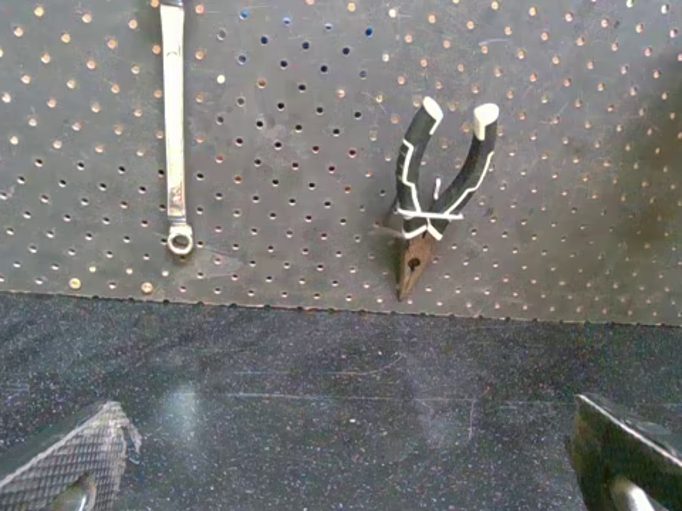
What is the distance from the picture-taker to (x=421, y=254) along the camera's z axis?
34.9 centimetres

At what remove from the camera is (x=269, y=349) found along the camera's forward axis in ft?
1.07

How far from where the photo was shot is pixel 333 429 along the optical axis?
0.28 m

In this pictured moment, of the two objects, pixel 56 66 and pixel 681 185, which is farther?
pixel 681 185

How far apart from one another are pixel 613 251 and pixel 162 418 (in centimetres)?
36.3

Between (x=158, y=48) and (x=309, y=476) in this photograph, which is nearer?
(x=309, y=476)

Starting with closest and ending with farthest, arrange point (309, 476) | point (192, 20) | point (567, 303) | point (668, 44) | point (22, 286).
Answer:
point (309, 476) → point (192, 20) → point (668, 44) → point (22, 286) → point (567, 303)

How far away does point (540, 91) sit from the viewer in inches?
12.31

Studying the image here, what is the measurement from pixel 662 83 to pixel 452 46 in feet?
0.50

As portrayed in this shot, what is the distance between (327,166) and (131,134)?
13.1 centimetres

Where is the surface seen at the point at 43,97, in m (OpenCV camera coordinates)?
(-0.185, -0.099, 0.282)

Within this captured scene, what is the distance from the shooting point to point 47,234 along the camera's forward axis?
32.1 cm

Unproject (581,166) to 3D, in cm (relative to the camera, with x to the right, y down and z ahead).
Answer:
(17.9, -6.6, 34.2)

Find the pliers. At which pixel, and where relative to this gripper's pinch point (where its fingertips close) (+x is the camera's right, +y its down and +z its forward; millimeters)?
[414,259], offset (57, -33, 261)

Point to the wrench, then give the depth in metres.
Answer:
(176, 129), 0.296 metres

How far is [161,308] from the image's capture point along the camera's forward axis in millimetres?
348

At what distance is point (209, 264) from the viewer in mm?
345

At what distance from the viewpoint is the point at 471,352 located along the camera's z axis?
35.5 cm

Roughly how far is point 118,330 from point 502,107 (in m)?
0.31
